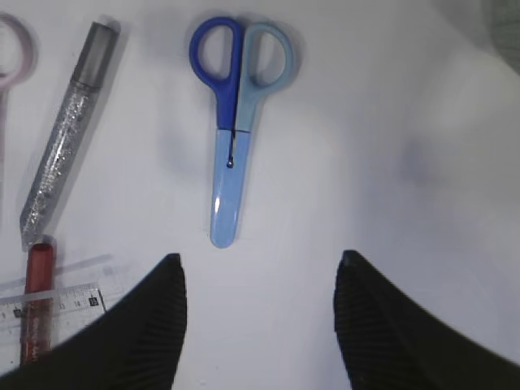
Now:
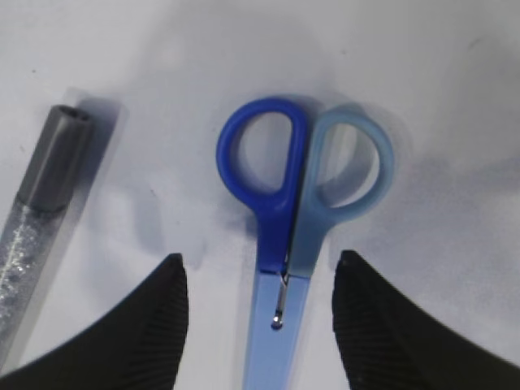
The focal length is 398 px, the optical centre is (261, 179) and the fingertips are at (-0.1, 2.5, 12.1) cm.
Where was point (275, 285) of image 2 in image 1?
[228, 137]
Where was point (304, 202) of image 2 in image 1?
[242, 83]
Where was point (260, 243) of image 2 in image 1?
[217, 111]
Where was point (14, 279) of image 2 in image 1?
[70, 130]
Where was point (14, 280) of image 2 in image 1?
[70, 131]
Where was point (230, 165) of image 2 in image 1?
[197, 60]
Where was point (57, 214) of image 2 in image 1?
[95, 90]
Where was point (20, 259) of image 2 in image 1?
[73, 117]
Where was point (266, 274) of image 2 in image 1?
[222, 129]
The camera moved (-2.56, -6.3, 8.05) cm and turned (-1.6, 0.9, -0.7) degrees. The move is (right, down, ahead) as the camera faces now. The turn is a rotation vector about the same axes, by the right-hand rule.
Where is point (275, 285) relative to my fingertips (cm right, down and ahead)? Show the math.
Same point in image 1: (228, 137)
Lens distortion: small
Without the rotation = (228, 137) rotated by (1.6, -0.9, 0.7) degrees = (222, 125)
Shift in y = 125 − 285 = -160 px
Pixels from centre = 125 − 179 = -54 px
Depth = (focal length × move down − pixels from centre × move ahead) ÷ shift = (398 × (-6.3) − (-54) × 8.05) ÷ (-160) = (-2507.4 − (-434.7)) ÷ (-160) = -2072.7 ÷ (-160) = 13.0 cm
Right of the camera = (x − centre x) × depth ÷ focal length = (275 − 261) × 13.0 ÷ 398 = 0.5 cm
Down from the camera = (y − centre y) × depth ÷ focal length = (285 − 179) × 13.0 ÷ 398 = 3.5 cm
From the fingertips = (right, down, depth) − fingertips = (0.5, 3.5, 13.0) − (-0.1, 2.5, 12.1) = (0.6, 1.0, 0.9) cm
If I closed now, would that point be between the fingertips? maybe
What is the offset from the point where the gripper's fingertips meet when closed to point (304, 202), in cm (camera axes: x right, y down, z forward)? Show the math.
Same point in image 1: (242, 83)
Lens distortion: small
Without the rotation = (242, 83) rotated by (1.6, -0.9, 0.7) degrees = (237, 71)
Shift in y = 71 − 202 = -131 px
Pixels from centre = 71 − 179 = -108 px
Depth = (focal length × move down − pixels from centre × move ahead) ÷ shift = (398 × (-6.3) − (-108) × 8.05) ÷ (-131) = (-2507.4 − (-869.4)) ÷ (-131) = -1638 ÷ (-131) = 12.5 cm
Right of the camera = (x − centre x) × depth ÷ focal length = (304 − 261) × 12.5 ÷ 398 = 1.4 cm
Down from the camera = (y − centre y) × depth ÷ focal length = (202 − 179) × 12.5 ÷ 398 = 0.7 cm
From the fingertips = (right, down, depth) − fingertips = (1.4, 0.7, 12.5) − (-0.1, 2.5, 12.1) = (1.5, -1.8, 0.4) cm
If I closed now, would that point be between the fingertips? maybe
